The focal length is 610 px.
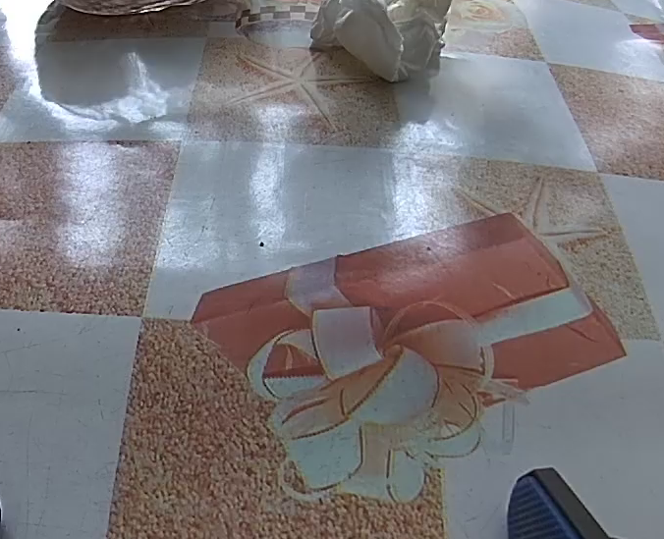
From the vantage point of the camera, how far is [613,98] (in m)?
0.212

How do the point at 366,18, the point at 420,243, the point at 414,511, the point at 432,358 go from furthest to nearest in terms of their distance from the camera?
1. the point at 366,18
2. the point at 420,243
3. the point at 432,358
4. the point at 414,511

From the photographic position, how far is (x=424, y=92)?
0.649ft

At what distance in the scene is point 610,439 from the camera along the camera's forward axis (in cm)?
12.5

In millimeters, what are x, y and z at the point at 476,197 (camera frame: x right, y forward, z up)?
(42, 169, 21)

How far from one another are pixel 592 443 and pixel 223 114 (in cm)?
13.9

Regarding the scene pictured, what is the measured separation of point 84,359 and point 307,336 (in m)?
0.050

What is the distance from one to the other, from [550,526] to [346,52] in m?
0.173

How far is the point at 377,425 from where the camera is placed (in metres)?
0.123

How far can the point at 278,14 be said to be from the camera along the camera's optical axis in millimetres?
228

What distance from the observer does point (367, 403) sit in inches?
4.94

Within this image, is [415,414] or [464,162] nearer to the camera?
[415,414]

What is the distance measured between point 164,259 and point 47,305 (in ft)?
0.101

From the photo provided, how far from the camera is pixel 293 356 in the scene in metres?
0.131

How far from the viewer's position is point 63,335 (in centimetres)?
12.7

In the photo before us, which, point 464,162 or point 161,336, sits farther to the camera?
point 464,162

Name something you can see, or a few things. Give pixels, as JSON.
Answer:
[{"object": "crumpled white tissue", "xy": [395, 15]}]

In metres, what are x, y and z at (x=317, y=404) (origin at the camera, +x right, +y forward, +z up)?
(-0.003, 0.124, -0.028)
